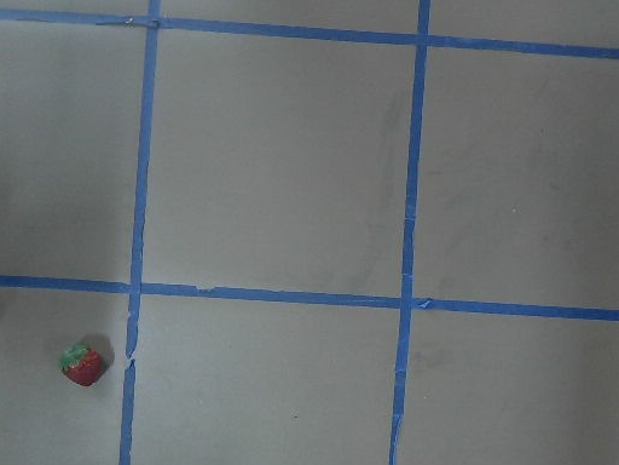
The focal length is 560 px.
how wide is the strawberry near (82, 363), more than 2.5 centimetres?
yes
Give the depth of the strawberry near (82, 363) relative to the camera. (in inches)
That's 18.6 inches.
